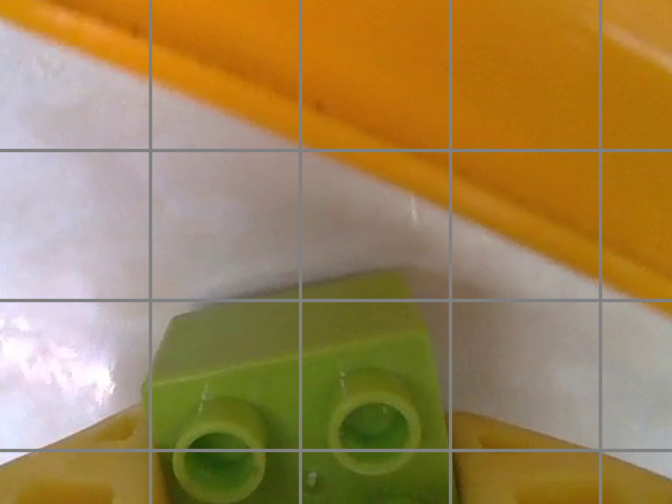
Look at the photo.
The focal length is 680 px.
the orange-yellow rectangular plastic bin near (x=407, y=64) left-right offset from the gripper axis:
7 millimeters right
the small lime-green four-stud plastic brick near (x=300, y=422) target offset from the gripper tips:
1 millimeter left, 16 millimeters up, 12 millimeters back
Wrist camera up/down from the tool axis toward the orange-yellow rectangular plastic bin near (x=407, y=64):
Up
